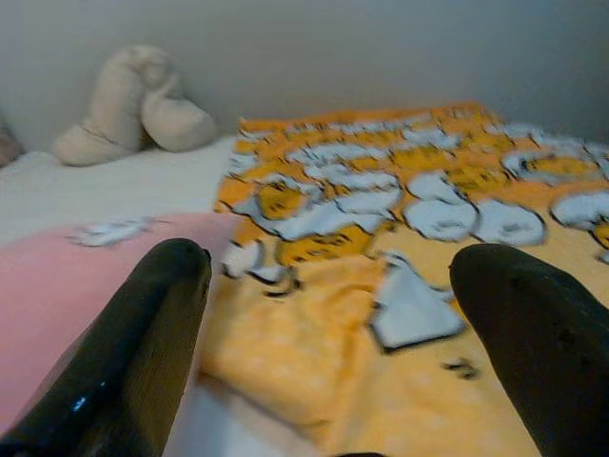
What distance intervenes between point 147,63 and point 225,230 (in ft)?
3.00

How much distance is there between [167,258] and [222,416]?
274 millimetres

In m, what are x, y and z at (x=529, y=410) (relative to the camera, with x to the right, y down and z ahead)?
(0.046, 0.038, 0.078)

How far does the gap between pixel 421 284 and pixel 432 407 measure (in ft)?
0.41

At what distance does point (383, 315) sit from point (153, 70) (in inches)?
42.33

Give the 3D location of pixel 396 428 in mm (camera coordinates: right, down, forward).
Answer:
(56, 124, 235)

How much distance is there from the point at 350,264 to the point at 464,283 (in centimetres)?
31.7

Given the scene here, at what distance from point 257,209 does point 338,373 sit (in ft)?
1.26

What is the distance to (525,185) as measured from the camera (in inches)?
25.37

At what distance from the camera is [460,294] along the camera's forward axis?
0.333ft

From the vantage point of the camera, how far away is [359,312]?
1.084 ft

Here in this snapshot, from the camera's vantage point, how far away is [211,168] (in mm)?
962

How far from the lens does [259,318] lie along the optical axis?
1.202 feet

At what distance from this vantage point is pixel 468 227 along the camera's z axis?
538 mm

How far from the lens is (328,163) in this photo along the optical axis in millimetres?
869

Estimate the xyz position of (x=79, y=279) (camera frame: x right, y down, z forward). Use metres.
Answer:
(-0.158, 0.039, 0.273)

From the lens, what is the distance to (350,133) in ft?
3.59

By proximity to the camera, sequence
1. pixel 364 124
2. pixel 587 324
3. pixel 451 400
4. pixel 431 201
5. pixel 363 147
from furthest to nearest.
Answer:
pixel 364 124
pixel 363 147
pixel 431 201
pixel 451 400
pixel 587 324

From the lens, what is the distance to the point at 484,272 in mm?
89

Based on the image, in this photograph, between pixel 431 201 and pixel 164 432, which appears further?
pixel 431 201

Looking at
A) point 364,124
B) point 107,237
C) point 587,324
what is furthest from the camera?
point 364,124

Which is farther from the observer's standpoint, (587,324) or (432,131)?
(432,131)

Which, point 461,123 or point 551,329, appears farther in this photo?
point 461,123
